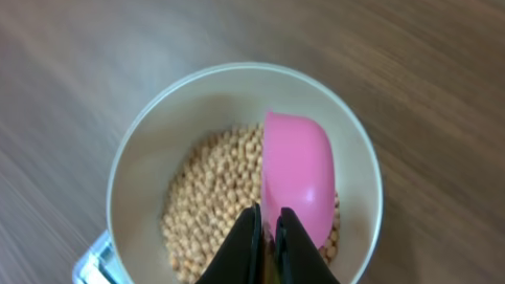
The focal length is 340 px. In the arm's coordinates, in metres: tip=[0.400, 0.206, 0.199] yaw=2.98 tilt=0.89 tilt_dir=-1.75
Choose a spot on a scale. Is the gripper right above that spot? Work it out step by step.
Scale: at (97, 271)
Spot straight below the gripper: (265, 253)
Error right in the image ≈ -0.133 m
Error up in the image ≈ -0.016 m
Image right, in the arm's axes = (cos(yaw), sin(yaw)) = (cos(2.98), sin(2.98)) = (-0.987, 0.161)
Image up, in the arm's axes = (-sin(yaw), cos(yaw)) = (-0.161, -0.987)
Move = error right * image right + error up * image up = -0.133 * (-0.987, 0.161) + (-0.016) * (-0.161, -0.987) = (0.134, -0.006) m
Target = tip + move = (0.400, 0.206) + (0.134, -0.006) = (0.534, 0.200) m
Length of the move = sqrt(0.134^2 + (-0.006)^2) = 0.134 m
Lined up (within 0.02 m)? 0.134 >= 0.02, so no
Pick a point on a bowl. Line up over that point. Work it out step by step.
Bowl: at (225, 95)
Spot straight below the gripper: (265, 253)
Error right in the image ≈ -0.032 m
Error up in the image ≈ 0.107 m
Image right, in the arm's axes = (cos(yaw), sin(yaw)) = (cos(2.98), sin(2.98)) = (-0.987, 0.161)
Image up, in the arm's axes = (-sin(yaw), cos(yaw)) = (-0.161, -0.987)
Move = error right * image right + error up * image up = -0.032 * (-0.987, 0.161) + 0.107 * (-0.161, -0.987) = (0.014, -0.111) m
Target = tip + move = (0.400, 0.206) + (0.014, -0.111) = (0.414, 0.095) m
Length of the move = sqrt(0.014^2 + (-0.111)^2) = 0.112 m
Lined up before moving (within 0.02 m)? 0.112 >= 0.02, so no
